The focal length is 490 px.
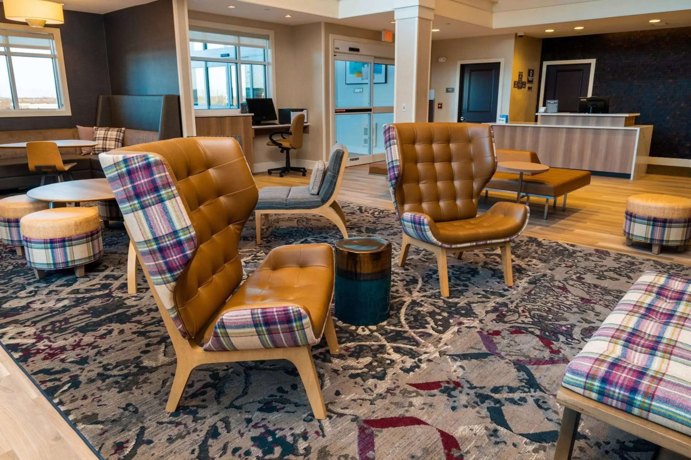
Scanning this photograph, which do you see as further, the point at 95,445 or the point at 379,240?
the point at 379,240

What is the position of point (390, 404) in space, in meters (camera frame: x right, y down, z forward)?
(0.18, 0.73, 2.02)

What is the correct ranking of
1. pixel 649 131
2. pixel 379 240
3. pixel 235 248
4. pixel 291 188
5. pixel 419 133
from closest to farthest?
1. pixel 235 248
2. pixel 379 240
3. pixel 419 133
4. pixel 291 188
5. pixel 649 131

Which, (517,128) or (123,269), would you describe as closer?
(123,269)

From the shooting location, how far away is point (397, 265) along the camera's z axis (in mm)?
3734

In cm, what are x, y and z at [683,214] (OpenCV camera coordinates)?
(274, -13, 395)

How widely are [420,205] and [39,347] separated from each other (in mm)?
2483

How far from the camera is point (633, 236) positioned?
4172 mm

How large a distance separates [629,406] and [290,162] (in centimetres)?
837

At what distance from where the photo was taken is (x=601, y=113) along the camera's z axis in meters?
8.07

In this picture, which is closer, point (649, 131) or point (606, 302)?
point (606, 302)

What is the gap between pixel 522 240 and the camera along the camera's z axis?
14.8 ft

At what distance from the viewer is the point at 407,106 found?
23.9 feet

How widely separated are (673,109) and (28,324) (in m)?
11.1

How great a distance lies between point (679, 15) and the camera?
7598mm

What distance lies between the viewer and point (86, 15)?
7.35 m

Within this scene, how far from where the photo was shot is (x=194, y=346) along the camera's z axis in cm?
185

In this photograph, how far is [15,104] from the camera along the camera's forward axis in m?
6.92

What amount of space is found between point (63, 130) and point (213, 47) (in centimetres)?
259

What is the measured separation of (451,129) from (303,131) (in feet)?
17.9

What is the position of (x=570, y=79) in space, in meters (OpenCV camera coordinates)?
(4.87, -3.25, 10.54)

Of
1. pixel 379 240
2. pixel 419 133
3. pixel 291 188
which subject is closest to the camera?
pixel 379 240

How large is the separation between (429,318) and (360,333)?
0.45 metres
